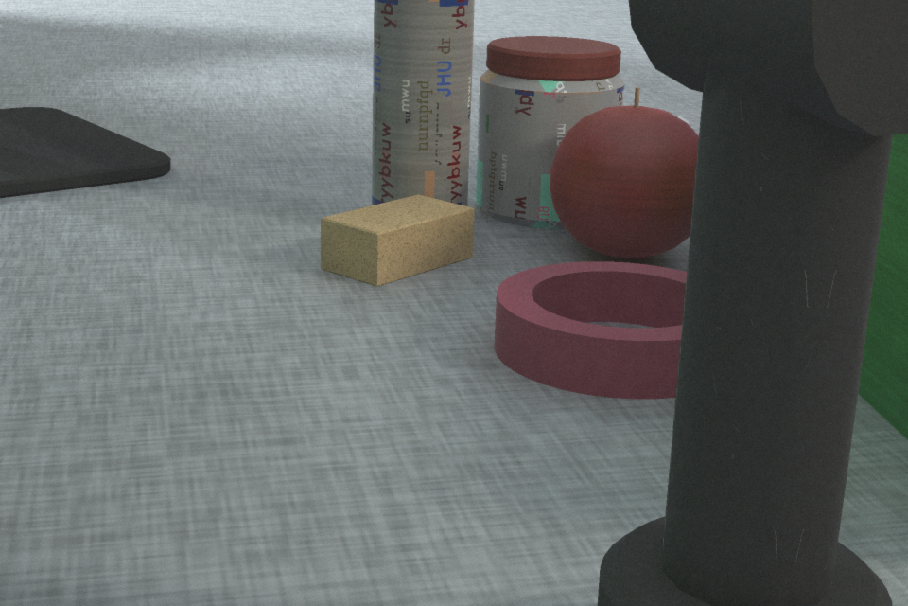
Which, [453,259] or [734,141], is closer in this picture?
[734,141]

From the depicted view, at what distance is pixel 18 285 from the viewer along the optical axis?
0.637 meters

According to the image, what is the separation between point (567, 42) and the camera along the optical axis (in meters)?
0.776

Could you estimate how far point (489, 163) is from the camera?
76.3 cm

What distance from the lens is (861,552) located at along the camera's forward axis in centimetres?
41.5

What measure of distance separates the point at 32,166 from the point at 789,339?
632 millimetres

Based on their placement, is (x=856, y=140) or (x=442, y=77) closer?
(x=856, y=140)

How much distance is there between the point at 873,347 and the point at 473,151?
466 mm

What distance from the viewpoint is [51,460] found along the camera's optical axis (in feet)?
1.506

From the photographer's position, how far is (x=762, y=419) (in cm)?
29.9

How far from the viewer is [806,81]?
0.263m

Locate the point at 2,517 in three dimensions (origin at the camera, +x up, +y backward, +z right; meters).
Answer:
(-0.066, -0.420, -0.140)

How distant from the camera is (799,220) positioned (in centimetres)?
28.4

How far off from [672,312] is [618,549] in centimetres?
27.1

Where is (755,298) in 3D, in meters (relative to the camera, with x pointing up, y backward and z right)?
(0.001, -0.291, 0.065)

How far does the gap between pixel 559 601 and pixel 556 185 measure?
0.345 metres

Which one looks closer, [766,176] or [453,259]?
[766,176]

